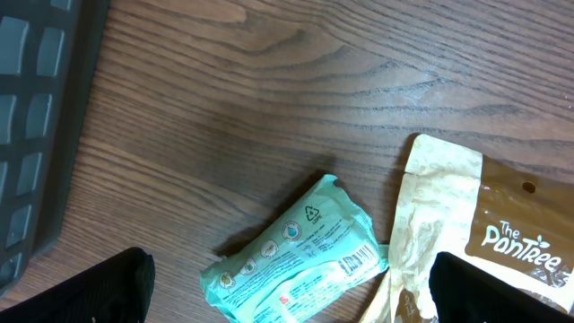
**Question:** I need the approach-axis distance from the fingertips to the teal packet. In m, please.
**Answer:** Roughly 0.075 m.

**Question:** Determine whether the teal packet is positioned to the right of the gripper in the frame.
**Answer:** Yes.

